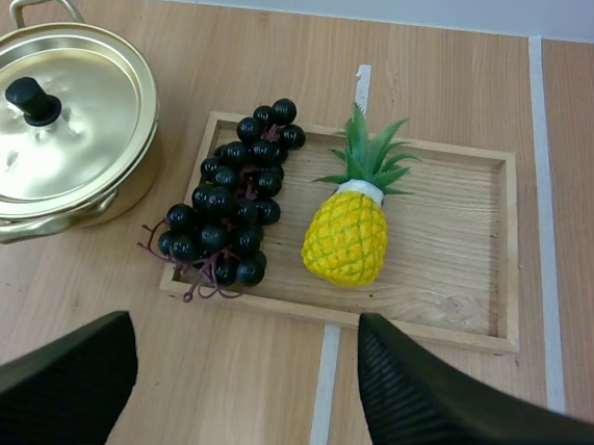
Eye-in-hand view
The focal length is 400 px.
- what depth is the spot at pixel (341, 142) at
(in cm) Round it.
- The depth is 35 cm.
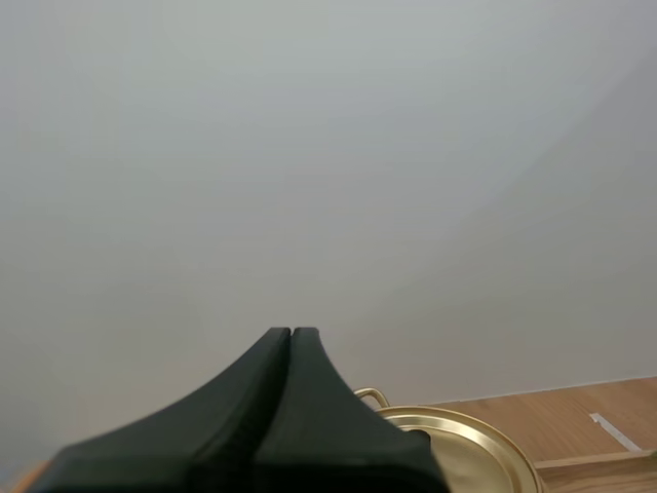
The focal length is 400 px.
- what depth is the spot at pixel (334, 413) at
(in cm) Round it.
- The depth is 7 cm.
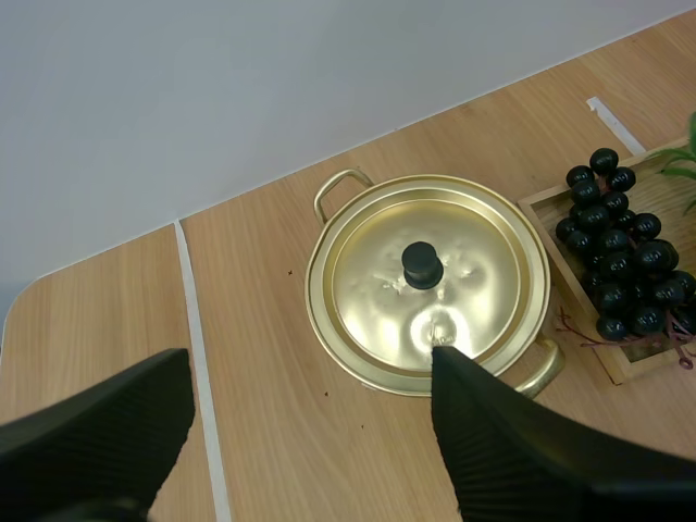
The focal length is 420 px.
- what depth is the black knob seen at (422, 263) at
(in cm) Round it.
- The depth is 27 cm.
